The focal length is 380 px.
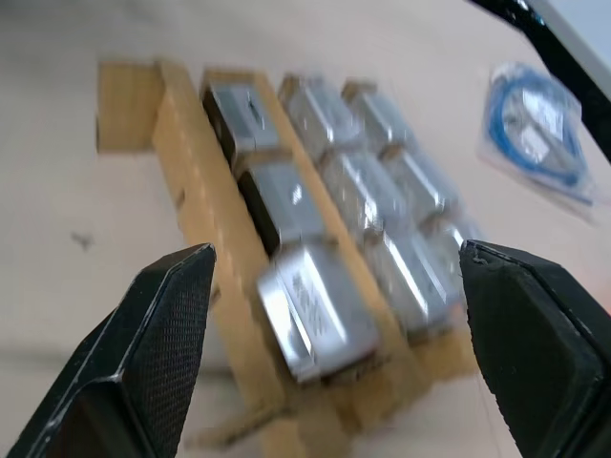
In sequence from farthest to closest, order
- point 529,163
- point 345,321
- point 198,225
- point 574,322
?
point 529,163 > point 198,225 > point 345,321 > point 574,322

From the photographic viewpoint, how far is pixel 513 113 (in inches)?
15.14

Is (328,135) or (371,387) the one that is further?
(328,135)

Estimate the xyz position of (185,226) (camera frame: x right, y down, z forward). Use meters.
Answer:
(-0.050, 0.000, 0.167)

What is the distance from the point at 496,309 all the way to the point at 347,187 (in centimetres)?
10.6

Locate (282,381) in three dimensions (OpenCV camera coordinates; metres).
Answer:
(-0.005, 0.050, 0.122)

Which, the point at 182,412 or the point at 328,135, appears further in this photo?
the point at 328,135

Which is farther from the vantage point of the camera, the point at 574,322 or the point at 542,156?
the point at 542,156

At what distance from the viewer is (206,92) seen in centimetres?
17.8

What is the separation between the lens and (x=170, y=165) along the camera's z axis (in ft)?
0.576

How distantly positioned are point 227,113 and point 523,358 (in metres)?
0.146

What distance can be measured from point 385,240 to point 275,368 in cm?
7.5

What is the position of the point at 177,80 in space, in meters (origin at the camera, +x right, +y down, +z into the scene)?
(-0.057, -0.069, 0.176)

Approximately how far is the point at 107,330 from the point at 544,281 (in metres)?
0.078

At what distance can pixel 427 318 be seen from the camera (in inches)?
5.98

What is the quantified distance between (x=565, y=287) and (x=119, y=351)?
78 millimetres

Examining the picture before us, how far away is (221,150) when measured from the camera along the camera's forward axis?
0.549 feet

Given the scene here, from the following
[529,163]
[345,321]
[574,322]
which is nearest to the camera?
[574,322]

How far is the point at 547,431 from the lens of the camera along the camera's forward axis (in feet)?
0.211

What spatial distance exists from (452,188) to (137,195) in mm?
164

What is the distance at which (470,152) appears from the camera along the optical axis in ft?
1.138

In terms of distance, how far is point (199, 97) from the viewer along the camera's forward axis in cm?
18.2

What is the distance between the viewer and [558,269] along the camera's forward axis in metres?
0.072
